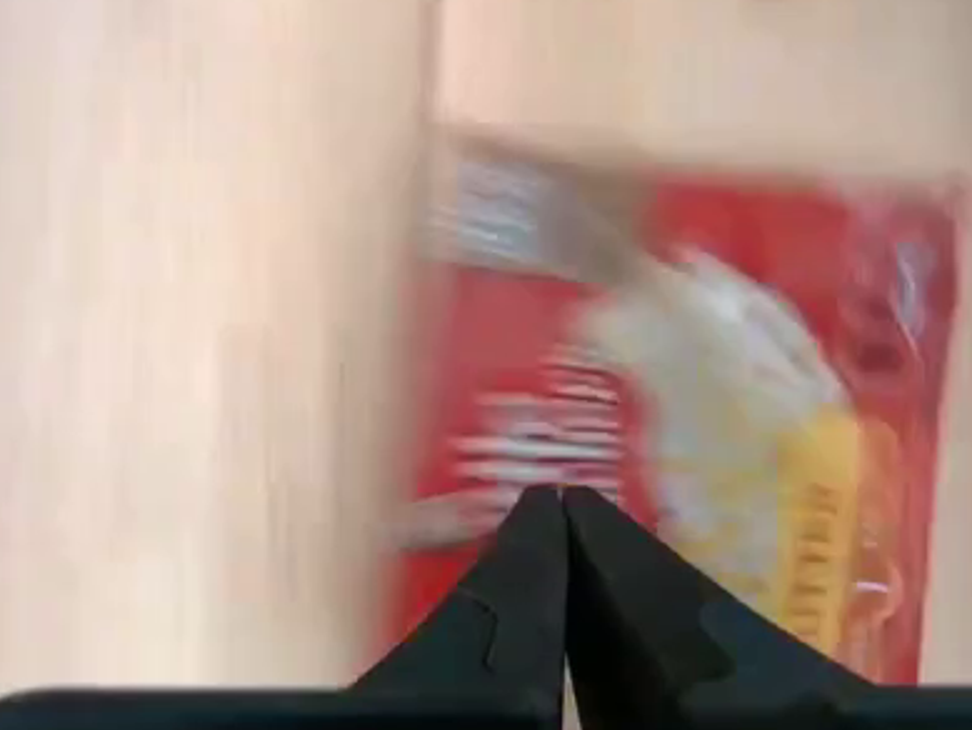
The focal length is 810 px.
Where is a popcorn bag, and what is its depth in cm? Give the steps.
Position in the image: (688, 331)
Edge pixels: (425, 385), (935, 435)
Apparent size = sqrt((935 - 425)**2 + (435 - 385)**2) = 512 px
Physical size ~ 10.0 cm
Distance from the camera = focal length * physical size / apparent size = 810 * 10.0 / 512 = 15.8 cm
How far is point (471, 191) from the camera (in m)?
0.167
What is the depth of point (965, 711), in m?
0.034
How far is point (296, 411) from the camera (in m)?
0.164
